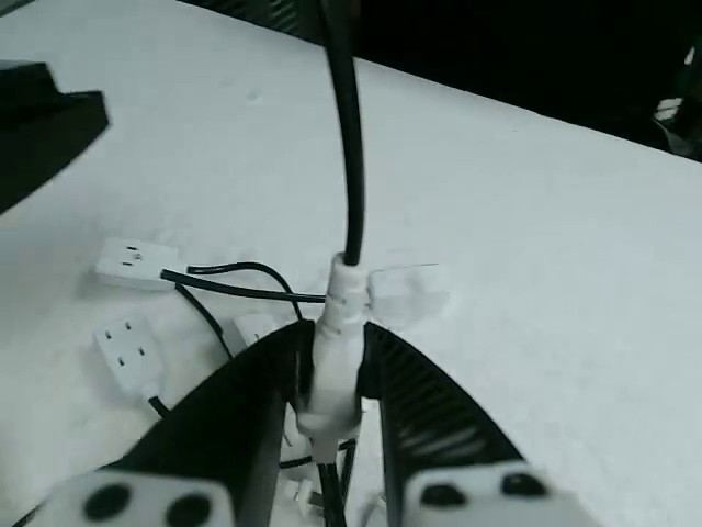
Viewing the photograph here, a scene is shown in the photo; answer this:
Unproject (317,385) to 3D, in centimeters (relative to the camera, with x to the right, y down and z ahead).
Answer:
(-0.7, 3.2, 12.6)

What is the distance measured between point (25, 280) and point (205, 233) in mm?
128

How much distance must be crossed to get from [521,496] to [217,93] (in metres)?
0.51

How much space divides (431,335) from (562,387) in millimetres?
81

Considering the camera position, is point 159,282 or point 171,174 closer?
point 159,282

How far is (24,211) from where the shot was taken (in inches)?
15.93

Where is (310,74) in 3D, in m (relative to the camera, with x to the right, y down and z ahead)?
(-0.036, -0.194, 0.527)

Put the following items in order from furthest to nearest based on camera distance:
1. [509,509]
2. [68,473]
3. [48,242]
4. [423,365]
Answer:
1. [48,242]
2. [68,473]
3. [423,365]
4. [509,509]

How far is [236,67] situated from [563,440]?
46.9 cm

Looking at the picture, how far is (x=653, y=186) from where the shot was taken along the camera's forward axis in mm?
403

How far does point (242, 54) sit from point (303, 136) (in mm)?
172

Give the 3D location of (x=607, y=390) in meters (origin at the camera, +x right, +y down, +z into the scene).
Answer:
(0.154, 0.078, 0.294)

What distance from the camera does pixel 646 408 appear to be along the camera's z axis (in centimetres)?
28.6

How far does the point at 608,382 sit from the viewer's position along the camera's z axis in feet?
0.97

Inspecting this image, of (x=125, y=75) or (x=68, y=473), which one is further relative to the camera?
(x=125, y=75)

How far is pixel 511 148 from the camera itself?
0.44 m

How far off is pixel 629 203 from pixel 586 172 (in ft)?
0.14

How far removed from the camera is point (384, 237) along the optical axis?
374mm

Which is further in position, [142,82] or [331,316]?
[142,82]

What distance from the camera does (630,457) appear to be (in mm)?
269

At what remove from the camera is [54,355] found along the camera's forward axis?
317mm

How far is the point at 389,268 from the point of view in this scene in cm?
35.4

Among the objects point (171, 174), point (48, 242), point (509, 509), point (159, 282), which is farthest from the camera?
point (171, 174)
